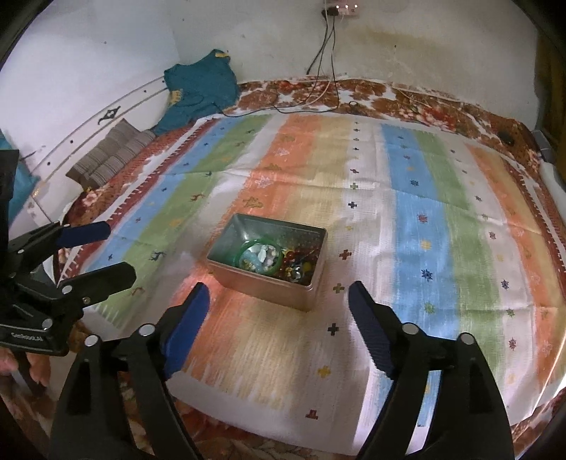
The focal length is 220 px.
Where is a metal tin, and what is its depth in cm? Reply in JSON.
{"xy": [242, 229], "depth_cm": 33.8}
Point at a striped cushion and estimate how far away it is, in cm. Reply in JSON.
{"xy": [142, 139], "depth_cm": 72.4}
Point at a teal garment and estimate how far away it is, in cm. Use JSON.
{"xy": [207, 85], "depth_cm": 87.3}
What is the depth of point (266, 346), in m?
0.242
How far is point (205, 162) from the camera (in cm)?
55.5
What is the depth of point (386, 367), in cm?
6.2
